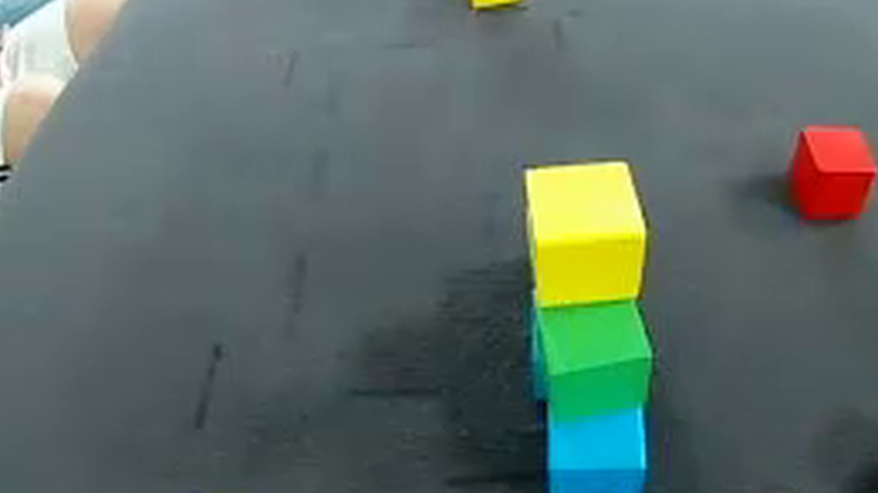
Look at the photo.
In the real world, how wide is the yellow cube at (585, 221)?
It measures about 1.2 inches.
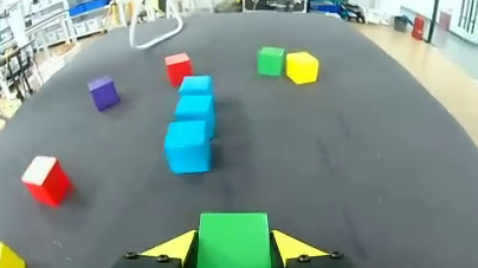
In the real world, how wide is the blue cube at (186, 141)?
It measures about 1.3 inches.
